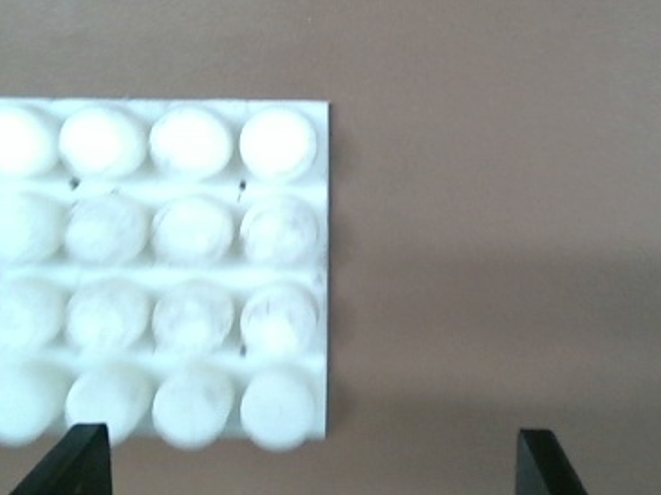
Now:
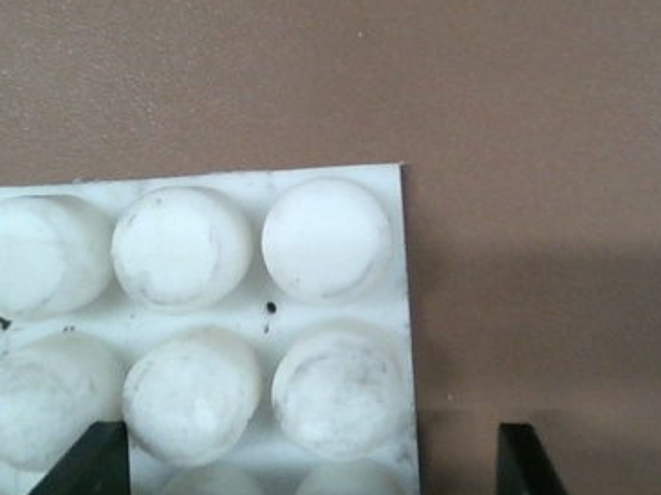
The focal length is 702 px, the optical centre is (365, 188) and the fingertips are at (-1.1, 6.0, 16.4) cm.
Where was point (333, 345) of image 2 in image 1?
[278, 206]
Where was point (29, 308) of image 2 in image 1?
[97, 173]
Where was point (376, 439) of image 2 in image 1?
[299, 261]
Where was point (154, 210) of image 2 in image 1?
[175, 118]
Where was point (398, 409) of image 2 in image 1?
[315, 246]
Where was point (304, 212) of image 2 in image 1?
[266, 126]
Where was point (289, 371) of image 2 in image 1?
[251, 217]
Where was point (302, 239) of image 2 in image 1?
[264, 141]
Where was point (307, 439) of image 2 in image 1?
[259, 258]
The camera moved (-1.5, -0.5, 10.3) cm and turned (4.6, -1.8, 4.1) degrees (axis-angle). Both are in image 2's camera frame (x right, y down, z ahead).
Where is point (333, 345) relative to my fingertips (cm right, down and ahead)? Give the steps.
In image 1: (278, 206)
Lens distortion: small
Corrected for the turn = (278, 206) rotated by (-4.6, 1.8, -4.1) degrees = (303, 268)
Shift in y = 268 − 345 = -77 px
Pixels from centre = 268 − 188 = 80 px
Depth = (focal length × move down − pixels from centre × move ahead) ÷ shift = (702 × (-0.5) − 80 × 10.3) ÷ (-77) = (-351 − 824) ÷ (-77) = -1175 ÷ (-77) = 15.3 cm
Right of the camera = (x − centre x) × depth ÷ focal length = (333 − 365) × 15.3 ÷ 702 = -0.7 cm
Down from the camera = (y − centre y) × depth ÷ focal length = (345 − 188) × 15.3 ÷ 702 = 3.4 cm
From the fingertips = (right, down, depth) − fingertips = (-0.7, 3.4, 15.3) − (-1.1, 6.0, 16.4) = (0.4, -2.6, -1.1) cm
If I closed now, would that point be between the fingertips? no
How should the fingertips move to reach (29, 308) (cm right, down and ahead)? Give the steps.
In image 1: (97, 173)
Lens distortion: small
Corrected for the turn = (97, 173) rotated by (-4.6, 1.8, -4.1) degrees = (123, 247)
Shift in x = 123 − 29 = 94 px
Pixels from centre = 123 − 365 = -242 px
Depth = (focal length × move right − pixels from centre × move ahead) ÷ shift = (702 × (-1.5) − (-242) × 10.3) ÷ 94 = (-1053 − (-2492.6)) ÷ 94 = 1439.6 ÷ 94 = 15.3 cm
Right of the camera = (x − centre x) × depth ÷ focal length = (29 − 365) × 15.3 ÷ 702 = -7.3 cm
Down from the camera = (y − centre y) × depth ÷ focal length = (308 − 188) × 15.3 ÷ 702 = 2.6 cm
From the fingertips = (right, down, depth) − fingertips = (-7.3, 2.6, 15.3) − (-1.1, 6.0, 16.4) = (-6.2, -3.4, -1.1) cm
If I closed now, would that point be between the fingertips? no
